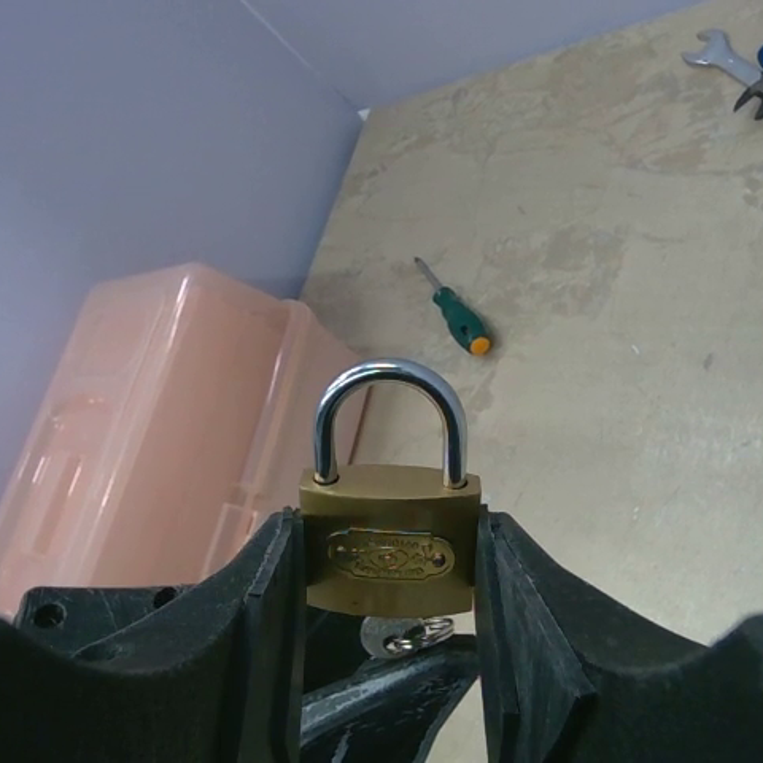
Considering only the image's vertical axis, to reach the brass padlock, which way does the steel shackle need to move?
Down
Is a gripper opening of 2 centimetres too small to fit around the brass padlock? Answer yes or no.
Yes
